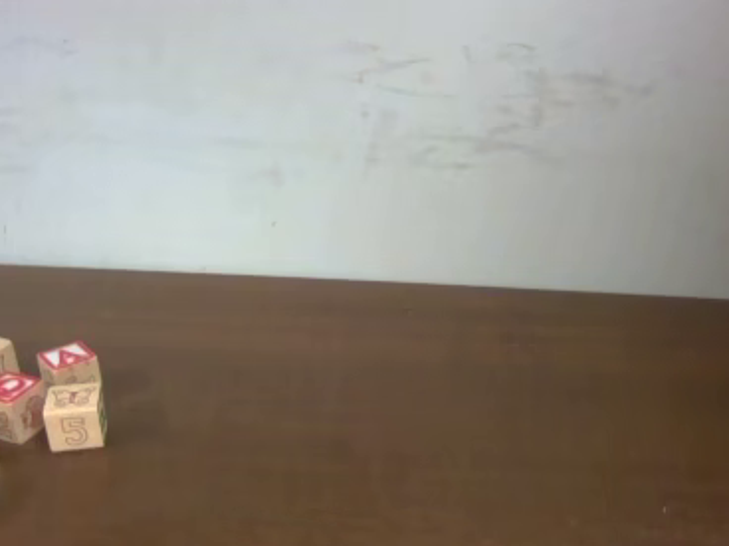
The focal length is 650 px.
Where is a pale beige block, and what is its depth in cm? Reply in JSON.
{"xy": [74, 402], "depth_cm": 38.9}
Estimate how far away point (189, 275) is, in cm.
64.6
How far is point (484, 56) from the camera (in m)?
0.548
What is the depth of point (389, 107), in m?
0.572
